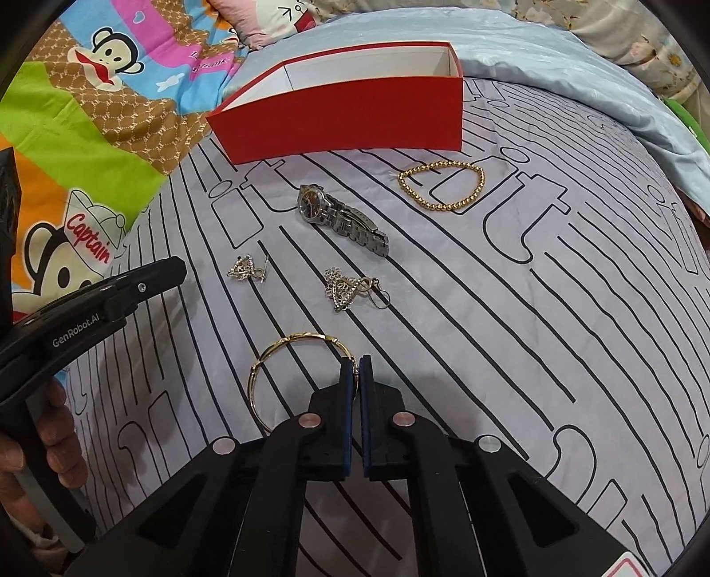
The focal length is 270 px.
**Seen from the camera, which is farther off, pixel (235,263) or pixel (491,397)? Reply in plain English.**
Pixel (235,263), by depth.

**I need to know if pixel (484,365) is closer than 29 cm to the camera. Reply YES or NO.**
YES

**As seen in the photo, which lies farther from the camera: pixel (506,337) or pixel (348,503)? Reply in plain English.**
Pixel (506,337), it's more distant.

